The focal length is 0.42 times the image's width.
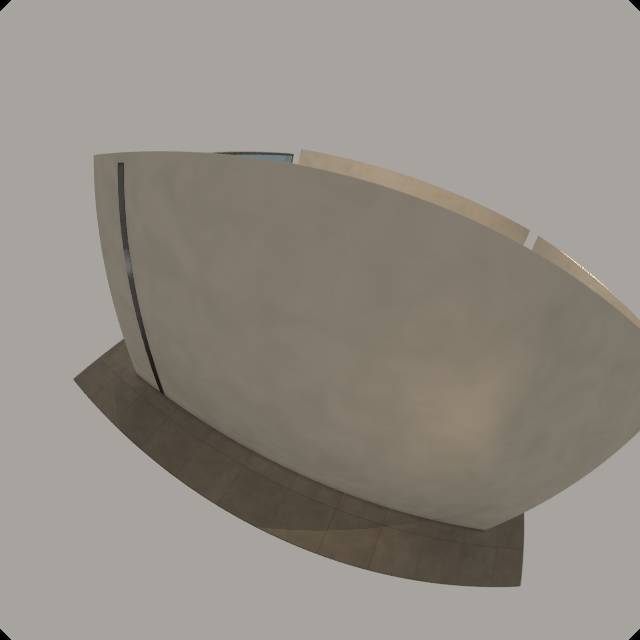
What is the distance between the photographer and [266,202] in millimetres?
1089

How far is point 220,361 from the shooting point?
71.88 inches

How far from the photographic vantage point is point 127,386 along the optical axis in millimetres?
2617

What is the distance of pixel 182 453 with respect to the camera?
2227mm

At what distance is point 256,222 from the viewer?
3.799 ft

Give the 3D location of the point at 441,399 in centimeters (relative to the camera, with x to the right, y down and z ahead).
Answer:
(64.4, 42.1, 127.8)

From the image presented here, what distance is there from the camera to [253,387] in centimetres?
182.9

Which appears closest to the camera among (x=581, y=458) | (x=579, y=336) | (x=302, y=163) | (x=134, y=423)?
(x=579, y=336)

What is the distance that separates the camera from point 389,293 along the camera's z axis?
1102 millimetres

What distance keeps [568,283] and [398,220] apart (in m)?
0.77

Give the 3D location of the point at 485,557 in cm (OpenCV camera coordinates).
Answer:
(178.8, 256.6, 167.2)

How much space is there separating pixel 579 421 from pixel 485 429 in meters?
0.65

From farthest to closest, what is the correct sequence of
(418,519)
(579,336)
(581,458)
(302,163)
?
1. (302,163)
2. (418,519)
3. (581,458)
4. (579,336)

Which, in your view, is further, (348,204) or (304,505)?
(304,505)

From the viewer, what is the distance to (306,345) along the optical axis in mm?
1427

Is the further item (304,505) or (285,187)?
(304,505)

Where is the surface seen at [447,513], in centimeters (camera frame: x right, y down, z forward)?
(124.4, 188.9, 193.0)

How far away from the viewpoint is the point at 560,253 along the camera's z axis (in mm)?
2395

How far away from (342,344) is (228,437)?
1.95 meters

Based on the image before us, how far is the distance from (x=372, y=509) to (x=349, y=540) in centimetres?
41.0

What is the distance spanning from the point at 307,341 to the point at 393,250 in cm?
66.4

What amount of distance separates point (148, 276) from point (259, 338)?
40.25 inches

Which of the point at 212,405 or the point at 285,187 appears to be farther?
the point at 212,405
